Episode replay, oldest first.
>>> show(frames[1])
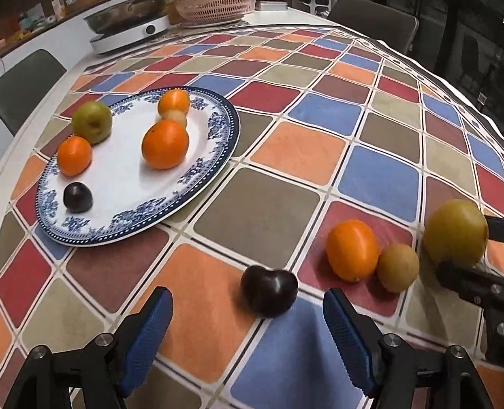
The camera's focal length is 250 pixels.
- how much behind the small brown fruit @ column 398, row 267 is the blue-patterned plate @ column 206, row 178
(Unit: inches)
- roughly 2.1in
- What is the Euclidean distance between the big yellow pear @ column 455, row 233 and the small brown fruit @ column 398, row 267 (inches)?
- roughly 1.8in
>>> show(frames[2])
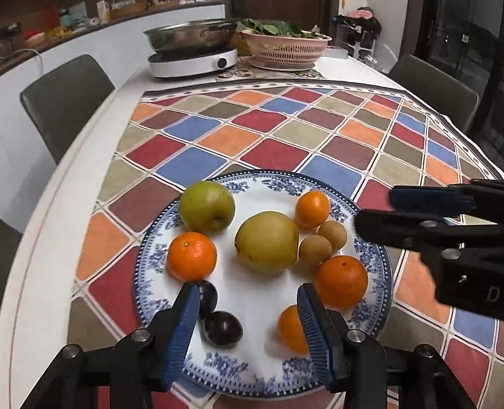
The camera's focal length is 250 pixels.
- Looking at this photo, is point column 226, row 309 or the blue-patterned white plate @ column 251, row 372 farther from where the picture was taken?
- point column 226, row 309
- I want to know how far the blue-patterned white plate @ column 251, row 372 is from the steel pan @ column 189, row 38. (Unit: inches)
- roughly 25.0in
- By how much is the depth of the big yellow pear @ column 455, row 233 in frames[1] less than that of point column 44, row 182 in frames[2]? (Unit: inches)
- 25.7in
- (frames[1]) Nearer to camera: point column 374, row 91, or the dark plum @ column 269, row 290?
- the dark plum @ column 269, row 290
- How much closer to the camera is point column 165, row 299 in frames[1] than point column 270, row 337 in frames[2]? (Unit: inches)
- 2.1in
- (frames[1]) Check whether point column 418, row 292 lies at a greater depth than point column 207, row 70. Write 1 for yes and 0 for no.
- 0
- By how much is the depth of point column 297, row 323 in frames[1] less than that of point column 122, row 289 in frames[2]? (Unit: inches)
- 2.4in
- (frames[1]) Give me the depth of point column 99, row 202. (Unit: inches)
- roughly 7.1in
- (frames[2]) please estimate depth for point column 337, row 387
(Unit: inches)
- roughly 2.3in
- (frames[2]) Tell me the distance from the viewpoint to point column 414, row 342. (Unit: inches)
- roughly 5.8in
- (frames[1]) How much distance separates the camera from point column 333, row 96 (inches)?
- roughly 10.5in
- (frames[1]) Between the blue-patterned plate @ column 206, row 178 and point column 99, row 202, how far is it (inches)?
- roughly 3.8in
